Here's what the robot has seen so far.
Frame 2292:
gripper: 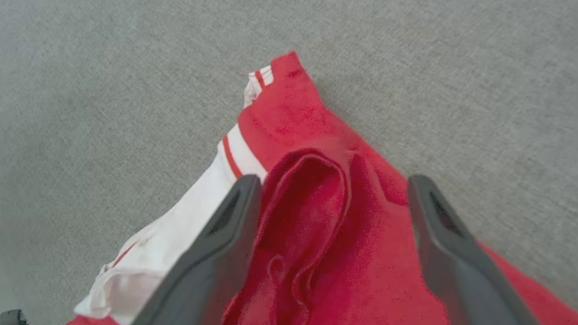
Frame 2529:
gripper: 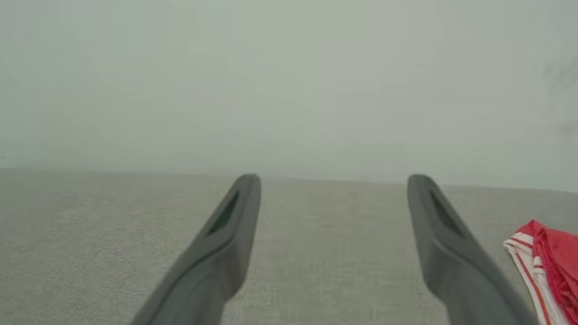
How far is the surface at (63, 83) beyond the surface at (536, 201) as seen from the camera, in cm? ~33.1 centimetres
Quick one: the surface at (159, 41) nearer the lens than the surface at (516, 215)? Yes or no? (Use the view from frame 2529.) no
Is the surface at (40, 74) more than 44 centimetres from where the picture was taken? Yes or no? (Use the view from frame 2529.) yes
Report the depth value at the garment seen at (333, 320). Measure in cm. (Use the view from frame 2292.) ~14.2 centimetres
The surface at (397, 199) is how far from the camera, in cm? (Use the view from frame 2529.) ~43.6 centimetres
